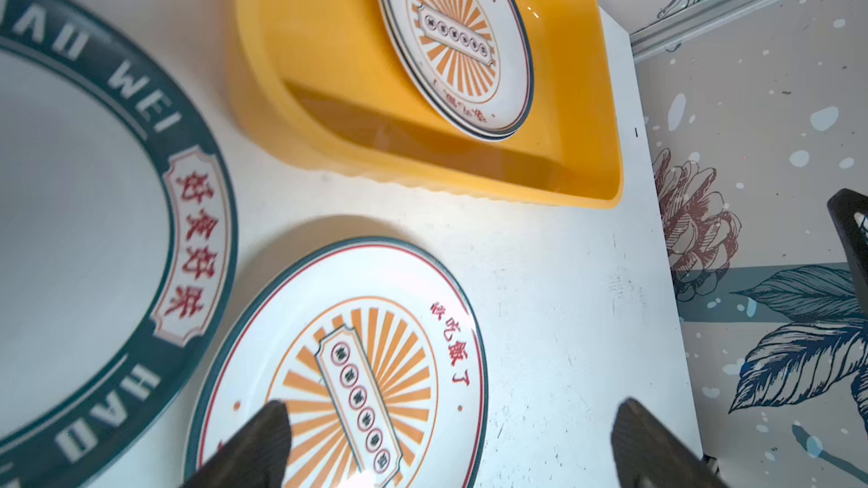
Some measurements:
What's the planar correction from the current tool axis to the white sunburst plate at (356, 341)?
5.3 centimetres to the left, then 8.1 centimetres down
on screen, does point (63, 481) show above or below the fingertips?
below
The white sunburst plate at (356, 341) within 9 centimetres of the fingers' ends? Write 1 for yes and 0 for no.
0
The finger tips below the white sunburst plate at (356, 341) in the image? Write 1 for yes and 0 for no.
1
